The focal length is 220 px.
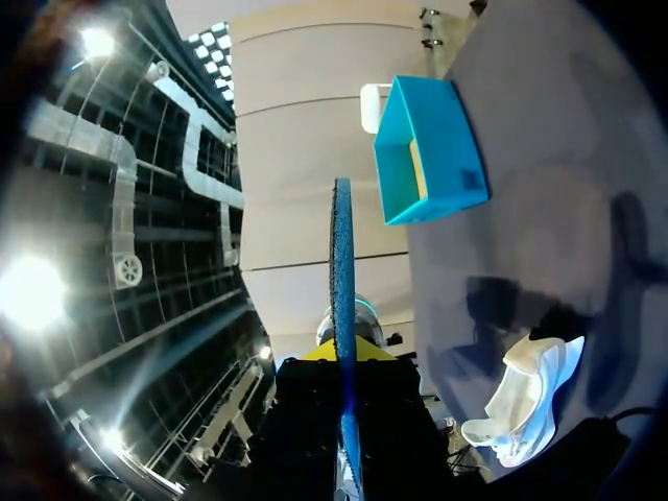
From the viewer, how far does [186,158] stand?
339.1 centimetres

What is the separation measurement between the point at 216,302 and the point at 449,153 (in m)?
5.76

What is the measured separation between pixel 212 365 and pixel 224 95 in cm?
667.2

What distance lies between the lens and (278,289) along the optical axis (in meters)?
1.76

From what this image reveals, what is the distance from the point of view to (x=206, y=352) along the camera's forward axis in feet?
12.97

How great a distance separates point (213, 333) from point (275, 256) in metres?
4.25

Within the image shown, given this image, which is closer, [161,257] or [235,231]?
[161,257]

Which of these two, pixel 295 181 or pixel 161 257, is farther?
pixel 161 257

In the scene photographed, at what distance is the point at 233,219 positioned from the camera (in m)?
5.33

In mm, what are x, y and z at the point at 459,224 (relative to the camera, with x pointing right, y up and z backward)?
(274, 79, -492)

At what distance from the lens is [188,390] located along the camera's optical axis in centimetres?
299.6

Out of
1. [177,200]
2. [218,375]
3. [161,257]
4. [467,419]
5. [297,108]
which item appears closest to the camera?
[467,419]

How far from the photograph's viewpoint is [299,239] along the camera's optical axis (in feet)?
5.67

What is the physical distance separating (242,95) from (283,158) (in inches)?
29.94

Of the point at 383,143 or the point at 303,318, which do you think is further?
the point at 303,318

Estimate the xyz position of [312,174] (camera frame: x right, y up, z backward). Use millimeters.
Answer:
(-314, 708, -1792)

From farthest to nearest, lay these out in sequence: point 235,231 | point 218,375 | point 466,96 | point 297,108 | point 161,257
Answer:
point 235,231 → point 218,375 → point 161,257 → point 297,108 → point 466,96

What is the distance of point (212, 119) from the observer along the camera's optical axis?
3.85 m

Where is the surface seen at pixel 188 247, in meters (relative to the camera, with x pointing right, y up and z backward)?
(-3.535, 0.194, -3.905)

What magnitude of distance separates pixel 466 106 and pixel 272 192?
1.75 metres

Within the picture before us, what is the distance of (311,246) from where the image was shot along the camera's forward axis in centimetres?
171.7

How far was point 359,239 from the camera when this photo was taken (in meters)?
1.74

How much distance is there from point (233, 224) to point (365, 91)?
518.0cm
